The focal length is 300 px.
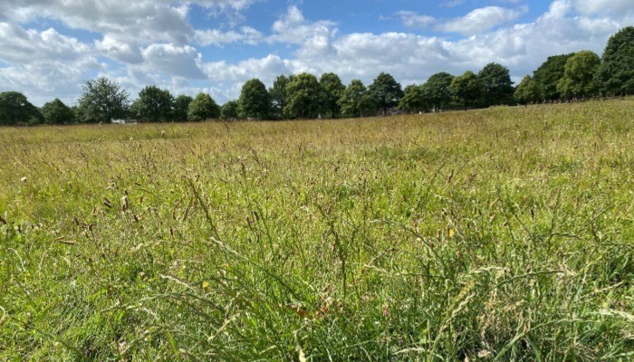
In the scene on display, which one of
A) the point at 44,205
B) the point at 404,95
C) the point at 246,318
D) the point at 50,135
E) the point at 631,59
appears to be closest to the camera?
the point at 246,318

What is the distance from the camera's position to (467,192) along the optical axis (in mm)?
3396

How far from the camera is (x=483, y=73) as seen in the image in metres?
72.9

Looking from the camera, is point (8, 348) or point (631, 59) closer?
point (8, 348)

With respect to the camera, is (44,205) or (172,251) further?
(44,205)

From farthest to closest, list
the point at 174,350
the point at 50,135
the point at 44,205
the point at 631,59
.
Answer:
1. the point at 631,59
2. the point at 50,135
3. the point at 44,205
4. the point at 174,350

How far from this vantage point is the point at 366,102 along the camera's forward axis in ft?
217

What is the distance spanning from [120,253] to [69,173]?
403cm

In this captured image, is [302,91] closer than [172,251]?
No

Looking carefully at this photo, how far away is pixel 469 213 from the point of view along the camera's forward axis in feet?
8.32

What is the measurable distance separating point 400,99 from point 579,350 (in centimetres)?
7583

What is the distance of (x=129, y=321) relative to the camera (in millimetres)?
1874

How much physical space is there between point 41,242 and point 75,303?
1.37 meters

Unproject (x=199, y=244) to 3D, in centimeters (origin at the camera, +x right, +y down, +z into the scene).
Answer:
(-91, 49, 236)

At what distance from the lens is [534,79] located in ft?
222

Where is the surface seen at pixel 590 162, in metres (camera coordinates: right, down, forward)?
(4.04, -0.27, 4.51)

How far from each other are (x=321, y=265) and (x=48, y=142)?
580 inches

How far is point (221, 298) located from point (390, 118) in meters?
13.7

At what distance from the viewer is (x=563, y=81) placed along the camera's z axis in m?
53.6

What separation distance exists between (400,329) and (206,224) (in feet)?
6.22

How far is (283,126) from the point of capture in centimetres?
1321

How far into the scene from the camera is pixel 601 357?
1054mm

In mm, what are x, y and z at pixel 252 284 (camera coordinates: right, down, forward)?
(-358, 573, 1684)
